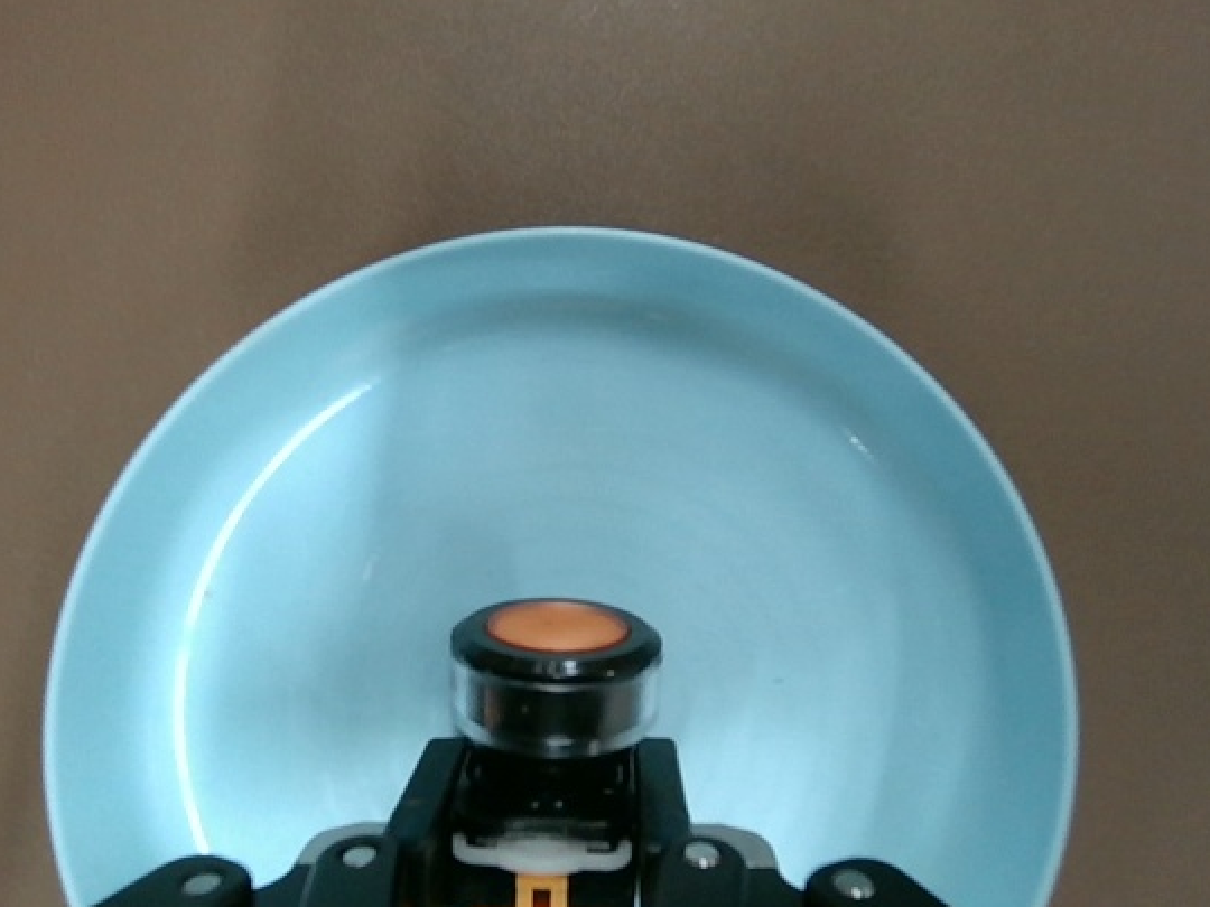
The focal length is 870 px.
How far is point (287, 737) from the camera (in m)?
0.169
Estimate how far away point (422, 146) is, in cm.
17.1
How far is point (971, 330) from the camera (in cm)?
17.8
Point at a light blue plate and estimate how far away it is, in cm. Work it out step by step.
Pixel: (628, 419)
Edge pixels: (82, 557), (1056, 601)
Size in pixels = sqrt((1056 - 82)**2 + (601 - 557)**2) = 975 px
Actual size ~ 17.7 cm
Depth = focal length * actual size / size in pixels = 870 * 17.7 / 975 = 15.8 cm
